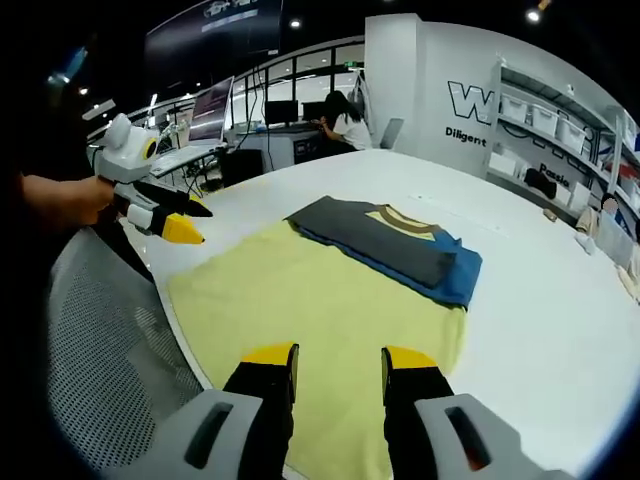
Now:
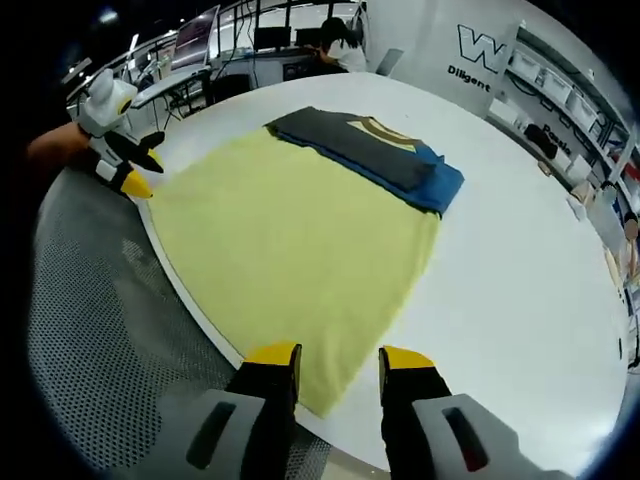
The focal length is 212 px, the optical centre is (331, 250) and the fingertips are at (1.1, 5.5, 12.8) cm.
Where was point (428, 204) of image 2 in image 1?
[453, 299]
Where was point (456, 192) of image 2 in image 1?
[477, 277]
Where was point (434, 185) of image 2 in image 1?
[457, 276]
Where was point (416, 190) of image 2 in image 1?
[440, 285]
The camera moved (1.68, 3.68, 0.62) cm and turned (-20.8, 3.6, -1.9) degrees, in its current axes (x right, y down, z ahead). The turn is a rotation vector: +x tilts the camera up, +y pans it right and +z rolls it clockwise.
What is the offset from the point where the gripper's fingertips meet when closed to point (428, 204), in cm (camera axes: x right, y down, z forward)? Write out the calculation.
Same point in image 1: (453, 299)
Lens distortion: too large to triangulate
Depth by eye ≈ 23.8 cm
Right of the camera ≈ 12.0 cm
Down from the camera ≈ -5.6 cm
Offset = (right, down, depth) - fingertips = (12.0, -5.6, 23.8) - (1.1, 5.5, 12.8) = (10.9, -11.1, 11.0) cm
Between the fingers? no
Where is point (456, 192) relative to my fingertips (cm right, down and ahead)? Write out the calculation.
Same point in image 1: (477, 277)
Lens distortion: too large to triangulate
Depth by eye ≈ 26.7 cm
Right of the camera ≈ 18.6 cm
Down from the camera ≈ -8.6 cm
Offset = (right, down, depth) - fingertips = (18.6, -8.6, 26.7) - (1.1, 5.5, 12.8) = (17.5, -14.1, 13.9) cm
Between the fingers? no
